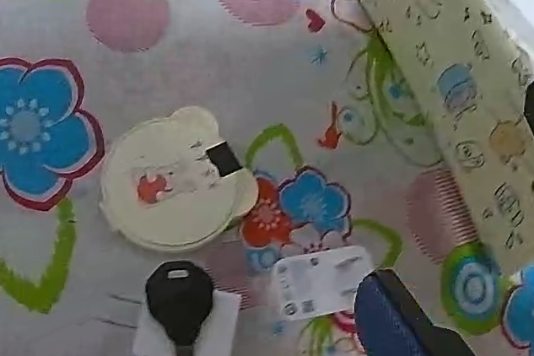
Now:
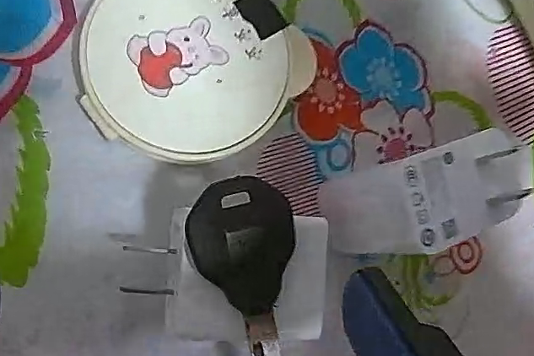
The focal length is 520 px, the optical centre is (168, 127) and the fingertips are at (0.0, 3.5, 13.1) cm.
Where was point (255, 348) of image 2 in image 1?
out of view
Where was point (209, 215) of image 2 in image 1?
[159, 281]
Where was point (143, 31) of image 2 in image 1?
[143, 165]
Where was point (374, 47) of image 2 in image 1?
[309, 185]
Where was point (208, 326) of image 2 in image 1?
[151, 349]
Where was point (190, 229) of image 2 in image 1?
[148, 289]
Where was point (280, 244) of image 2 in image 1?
[202, 305]
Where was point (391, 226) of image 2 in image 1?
[277, 302]
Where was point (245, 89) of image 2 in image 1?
[203, 208]
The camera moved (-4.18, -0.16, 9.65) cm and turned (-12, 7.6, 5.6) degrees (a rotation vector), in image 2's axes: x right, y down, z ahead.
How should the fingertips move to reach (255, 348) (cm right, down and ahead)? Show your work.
In image 1: out of view, so can't triangulate
Depth by eye ≈ 14.1 cm
Right of the camera ≈ 2.5 cm
Down from the camera ≈ 6.5 cm
Offset = (right, down, depth) - fingertips = (2.5, 6.5, 14.1) - (0.0, 3.5, 13.1) = (2.5, 3.0, 1.0) cm
If I closed now, would that point be between the fingertips? no
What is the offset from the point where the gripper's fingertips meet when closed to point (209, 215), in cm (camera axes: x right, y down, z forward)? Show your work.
In image 1: (159, 281)
Lens distortion: small
Corrected for the turn = (159, 281) rotated by (12, -7.6, -5.6) degrees = (100, 172)
Parallax in x = 100 - 209 = -109 px
Pixels from centre = 100 - 168 = -68 px
Depth = (focal length * move right - pixels from centre * move ahead) / parallax = (520 * (-4.18) - (-68) * 9.65) / (-109) = (-2173.6 - (-656.2)) / (-109) = -1517.4 / (-109) = 13.9 cm
Right of the camera = (x - centre x) * depth / focal length = (209 - 168) * 13.9 / 520 = 1.1 cm
Down from the camera = (y - centre y) * depth / focal length = (215 - 127) * 13.9 / 520 = 2.4 cm
Offset = (right, down, depth) - fingertips = (1.1, 2.4, 13.9) - (0.0, 3.5, 13.1) = (1.1, -1.1, 0.8) cm
If I closed now, would that point be between the fingertips? maybe
